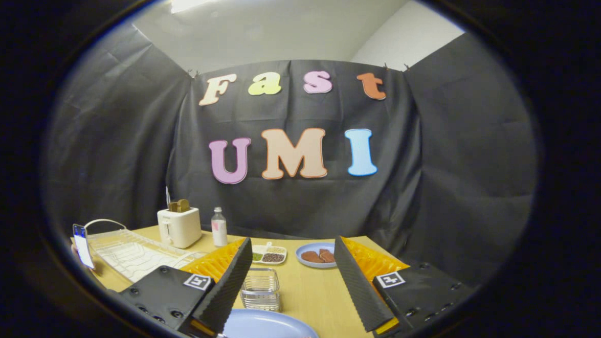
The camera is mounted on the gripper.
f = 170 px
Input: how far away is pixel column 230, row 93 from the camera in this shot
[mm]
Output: 1040 mm
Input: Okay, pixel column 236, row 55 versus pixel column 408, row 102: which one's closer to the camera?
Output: pixel column 408, row 102
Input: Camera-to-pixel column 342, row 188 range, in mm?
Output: 877 mm
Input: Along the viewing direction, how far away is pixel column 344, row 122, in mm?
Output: 952 mm
